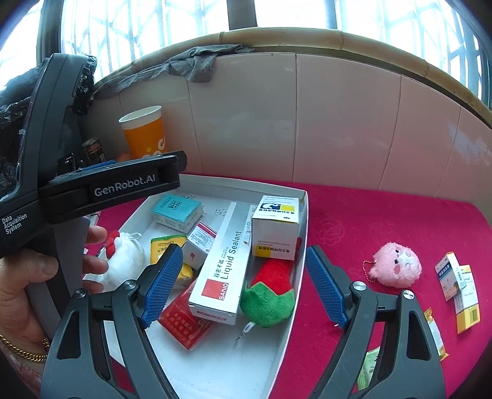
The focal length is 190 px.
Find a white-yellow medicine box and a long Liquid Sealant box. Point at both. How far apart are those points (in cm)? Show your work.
White-yellow medicine box: pixel (276, 227), depth ≈ 19.5 cm
Long Liquid Sealant box: pixel (226, 261), depth ≈ 18.6 cm
Offset in the image plane ≈ 6.1 cm
Depth offset = 19.5 - 18.6 = 0.9 cm
Straight-line distance = √(offset in the image plane² + depth offset²) = √(6.1² + 0.9²) = 6.2 cm
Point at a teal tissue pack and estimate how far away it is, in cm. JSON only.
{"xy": [176, 211], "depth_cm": 27.7}
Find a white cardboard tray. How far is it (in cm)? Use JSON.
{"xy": [295, 294], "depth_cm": 16.5}
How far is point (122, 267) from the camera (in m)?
0.147
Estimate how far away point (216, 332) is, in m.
0.167
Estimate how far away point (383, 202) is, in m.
0.303
